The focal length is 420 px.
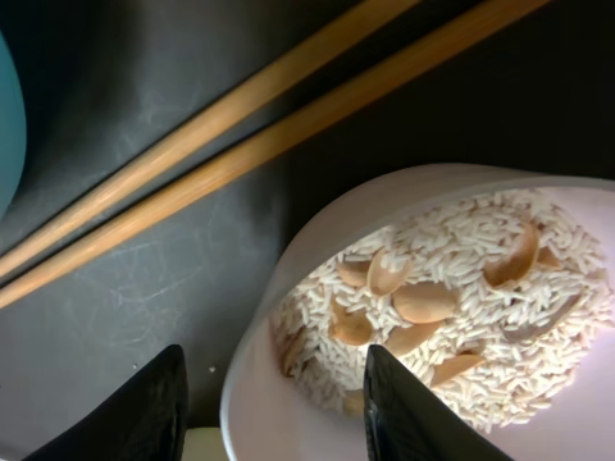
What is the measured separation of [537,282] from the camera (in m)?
0.130

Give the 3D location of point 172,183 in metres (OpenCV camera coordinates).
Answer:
(-0.039, -0.013, 0.117)

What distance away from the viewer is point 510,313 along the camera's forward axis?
5.27 inches

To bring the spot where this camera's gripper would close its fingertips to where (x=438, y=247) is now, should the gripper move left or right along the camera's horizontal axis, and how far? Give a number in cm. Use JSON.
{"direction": "right", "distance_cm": 4.7}

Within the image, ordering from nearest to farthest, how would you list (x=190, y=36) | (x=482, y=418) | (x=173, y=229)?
(x=190, y=36), (x=173, y=229), (x=482, y=418)

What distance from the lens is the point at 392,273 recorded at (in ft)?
0.416

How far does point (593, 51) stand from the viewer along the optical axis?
0.113 meters

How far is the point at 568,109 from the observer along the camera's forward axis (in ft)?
0.391

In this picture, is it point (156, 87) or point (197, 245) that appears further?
point (197, 245)

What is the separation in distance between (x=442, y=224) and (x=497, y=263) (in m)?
0.023

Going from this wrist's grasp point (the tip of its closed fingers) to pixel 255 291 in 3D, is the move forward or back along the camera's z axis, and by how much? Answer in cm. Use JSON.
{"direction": "forward", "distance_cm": 4.2}

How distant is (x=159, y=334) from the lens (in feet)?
0.461

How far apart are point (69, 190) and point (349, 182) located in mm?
82

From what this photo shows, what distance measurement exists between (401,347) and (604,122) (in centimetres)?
8.6

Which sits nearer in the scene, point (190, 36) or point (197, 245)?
point (190, 36)

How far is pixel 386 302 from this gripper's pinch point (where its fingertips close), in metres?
0.051

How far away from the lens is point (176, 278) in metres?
0.131

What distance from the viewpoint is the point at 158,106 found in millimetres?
108

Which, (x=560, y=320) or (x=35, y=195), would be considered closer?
(x=35, y=195)

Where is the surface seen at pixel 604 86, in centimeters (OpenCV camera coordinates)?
(7.9, -3.9, 11.7)

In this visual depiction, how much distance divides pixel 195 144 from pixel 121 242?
41 mm

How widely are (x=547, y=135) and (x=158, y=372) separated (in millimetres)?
119

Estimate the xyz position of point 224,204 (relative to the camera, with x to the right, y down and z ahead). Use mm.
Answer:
(-25, -8, 122)

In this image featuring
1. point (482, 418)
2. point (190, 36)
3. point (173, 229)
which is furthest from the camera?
point (482, 418)

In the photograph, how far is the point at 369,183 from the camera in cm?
11.8

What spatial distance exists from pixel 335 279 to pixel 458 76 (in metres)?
0.065

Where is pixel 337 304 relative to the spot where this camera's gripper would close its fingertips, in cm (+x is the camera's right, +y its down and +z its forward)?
(1.8, -1.2, 3.5)
